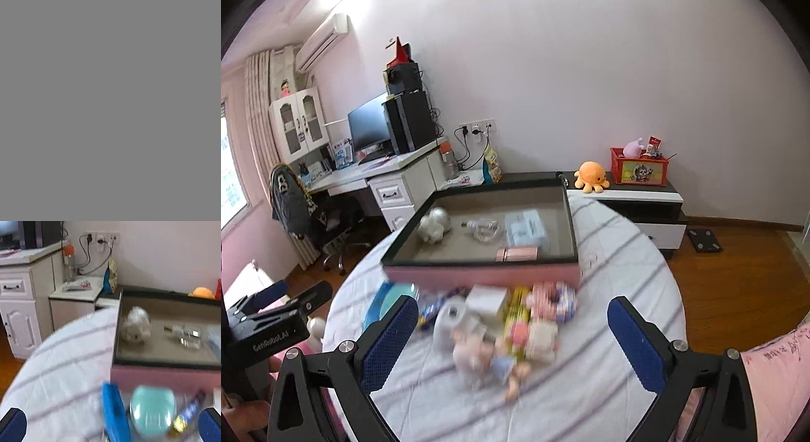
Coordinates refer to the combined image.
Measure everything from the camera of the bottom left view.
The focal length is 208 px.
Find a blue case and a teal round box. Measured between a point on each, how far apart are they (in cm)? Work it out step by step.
Blue case: pixel (115, 423), depth ≈ 21.2 cm
Teal round box: pixel (152, 411), depth ≈ 22.0 cm
Gap in the image plane ≈ 4.2 cm
Depth gap = 22.0 - 21.2 = 0.8 cm
Total distance = √(gap in the image plane² + depth gap²) = √(4.2² + 0.8²) = 4.3 cm
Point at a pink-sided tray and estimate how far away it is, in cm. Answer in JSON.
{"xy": [196, 378], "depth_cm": 25.9}
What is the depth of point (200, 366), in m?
0.25
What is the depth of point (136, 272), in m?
1.41
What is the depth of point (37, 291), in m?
1.09
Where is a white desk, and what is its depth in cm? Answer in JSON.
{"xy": [6, 261], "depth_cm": 97.0}
